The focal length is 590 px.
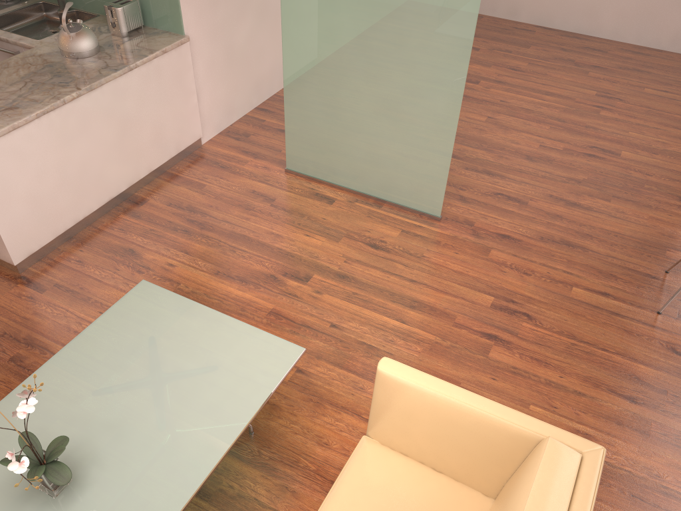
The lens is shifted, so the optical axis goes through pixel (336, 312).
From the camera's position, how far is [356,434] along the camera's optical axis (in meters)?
2.97

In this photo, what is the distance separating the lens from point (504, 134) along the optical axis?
5.26 metres

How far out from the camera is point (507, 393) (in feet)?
10.5

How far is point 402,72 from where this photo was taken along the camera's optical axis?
3733 millimetres

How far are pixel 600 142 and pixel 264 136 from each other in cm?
297

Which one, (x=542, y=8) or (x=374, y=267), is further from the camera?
(x=542, y=8)

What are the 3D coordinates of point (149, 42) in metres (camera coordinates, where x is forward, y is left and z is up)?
(4.20, 1.33, 1.93)

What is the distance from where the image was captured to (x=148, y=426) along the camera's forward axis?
2310mm

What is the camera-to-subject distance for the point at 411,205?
14.2 feet

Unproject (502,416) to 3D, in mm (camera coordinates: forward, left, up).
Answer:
(2111, -597, -372)

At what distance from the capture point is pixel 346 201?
14.5 ft

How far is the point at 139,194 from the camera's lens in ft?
14.5

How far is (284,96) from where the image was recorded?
427cm

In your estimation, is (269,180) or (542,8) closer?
(269,180)

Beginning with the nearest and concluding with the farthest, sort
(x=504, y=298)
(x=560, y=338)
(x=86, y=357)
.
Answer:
(x=86, y=357) < (x=560, y=338) < (x=504, y=298)

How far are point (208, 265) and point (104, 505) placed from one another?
6.71 ft

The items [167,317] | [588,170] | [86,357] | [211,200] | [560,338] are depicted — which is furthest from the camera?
[588,170]

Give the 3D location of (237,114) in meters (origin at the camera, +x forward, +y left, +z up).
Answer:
(5.27, 0.88, 1.78)

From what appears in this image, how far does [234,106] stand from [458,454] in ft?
13.1

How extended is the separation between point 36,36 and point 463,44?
3.30m

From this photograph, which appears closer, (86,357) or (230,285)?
(86,357)

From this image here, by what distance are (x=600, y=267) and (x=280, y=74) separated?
350 cm

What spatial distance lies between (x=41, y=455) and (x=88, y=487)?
206 millimetres
